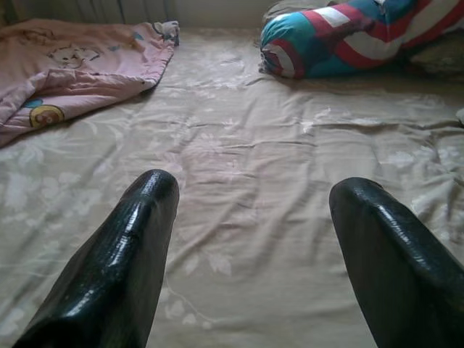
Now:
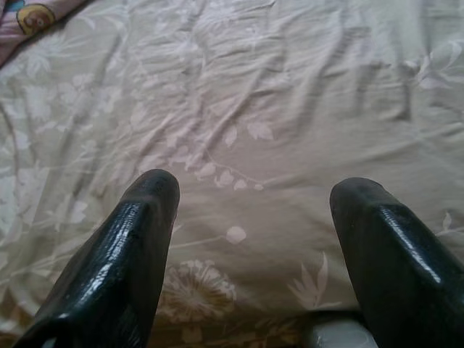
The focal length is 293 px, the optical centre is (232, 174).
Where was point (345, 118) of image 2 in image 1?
[300, 265]
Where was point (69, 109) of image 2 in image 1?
[45, 204]
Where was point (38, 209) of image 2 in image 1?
out of view
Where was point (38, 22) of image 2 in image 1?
[47, 120]
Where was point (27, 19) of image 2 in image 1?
[39, 116]
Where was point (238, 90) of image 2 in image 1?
[209, 218]
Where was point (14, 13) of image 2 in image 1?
[29, 109]
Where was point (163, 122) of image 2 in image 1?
hidden
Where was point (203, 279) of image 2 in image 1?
out of view
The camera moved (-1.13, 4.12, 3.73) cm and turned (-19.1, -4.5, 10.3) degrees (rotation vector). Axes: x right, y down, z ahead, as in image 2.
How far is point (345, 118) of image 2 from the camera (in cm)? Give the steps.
In image 1: (300, 265)
Lens distortion: small
Corrected for the turn = (300, 265) rotated by (19.1, 4.5, -10.3) degrees = (328, 151)
Parallax in y = 151 - 118 = 33 px
Pixels from centre = 151 - 174 = -23 px
Depth = (focal length × move down - pixels from centre × move ahead) / parallax = (293 × 4.12 - (-23) × 3.73) / 33 = (1207.16 - (-85.79)) / 33 = 1292.95 / 33 = 39.2 cm
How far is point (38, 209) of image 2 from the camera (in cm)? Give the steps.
In image 1: out of view, so can't triangulate
Estimated depth ≈ 37.5 cm
